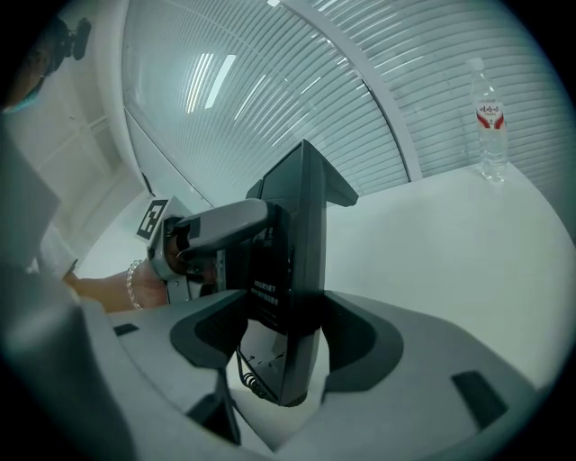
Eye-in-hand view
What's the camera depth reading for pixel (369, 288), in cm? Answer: It's 20.4 cm away.
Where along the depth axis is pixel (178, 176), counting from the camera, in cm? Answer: I'd say 82.1 cm.
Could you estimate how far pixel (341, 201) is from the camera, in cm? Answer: It's roughly 15.8 cm from the lens.
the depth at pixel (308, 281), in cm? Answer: It's about 9.9 cm away.
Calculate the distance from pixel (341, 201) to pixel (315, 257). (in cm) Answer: Roughly 8.9 cm.
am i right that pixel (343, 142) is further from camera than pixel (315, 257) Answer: Yes
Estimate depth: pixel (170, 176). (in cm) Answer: Roughly 88.5 cm from the viewpoint.
